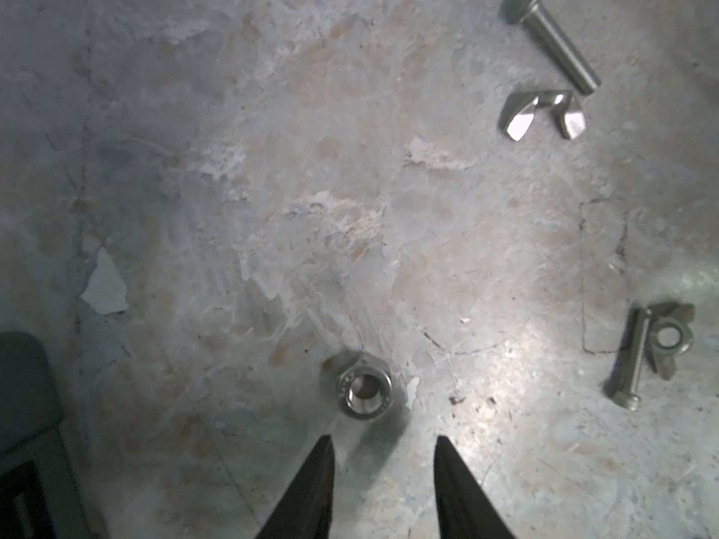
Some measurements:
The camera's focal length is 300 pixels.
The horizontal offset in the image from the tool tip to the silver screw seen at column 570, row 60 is 0.065 meters right.
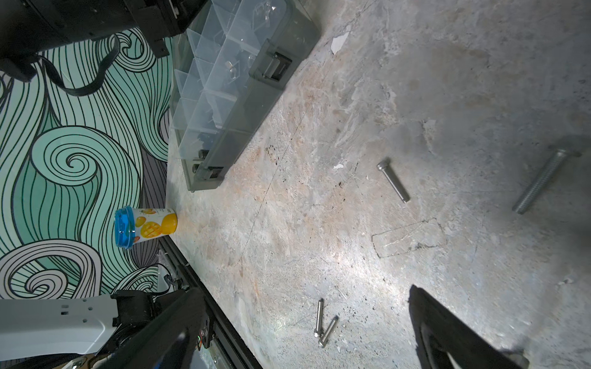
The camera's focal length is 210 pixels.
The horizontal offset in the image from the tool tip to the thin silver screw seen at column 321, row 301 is 0.021 meters right.
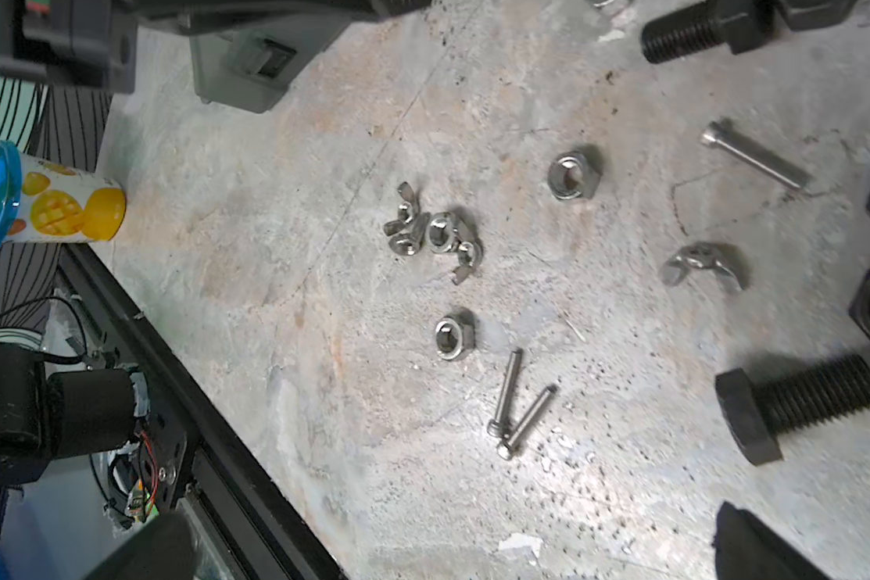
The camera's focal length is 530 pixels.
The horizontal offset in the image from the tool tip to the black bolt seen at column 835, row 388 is 0.114 meters right.
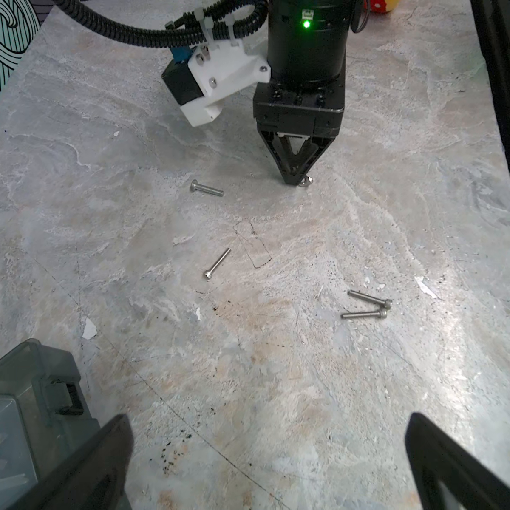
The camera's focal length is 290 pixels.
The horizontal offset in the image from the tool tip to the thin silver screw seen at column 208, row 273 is 0.062 meters left.
